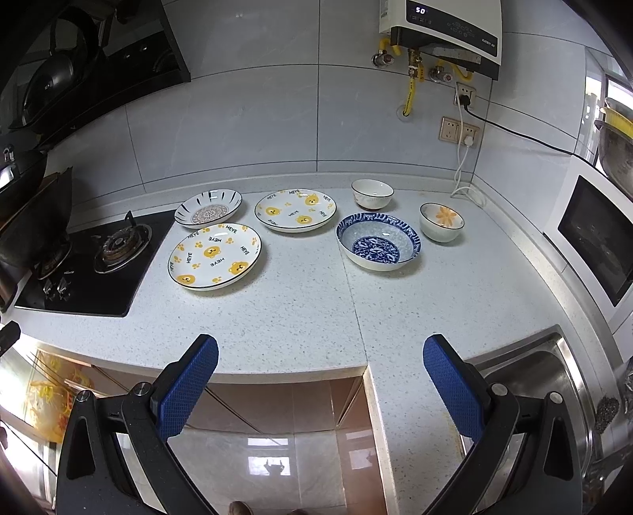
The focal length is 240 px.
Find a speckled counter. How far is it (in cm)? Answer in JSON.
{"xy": [301, 317], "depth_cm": 41.0}
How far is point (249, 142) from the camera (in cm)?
66.2
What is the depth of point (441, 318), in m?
0.40
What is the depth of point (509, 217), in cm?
63.8
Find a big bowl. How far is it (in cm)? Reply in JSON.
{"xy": [378, 242], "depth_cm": 56.3}
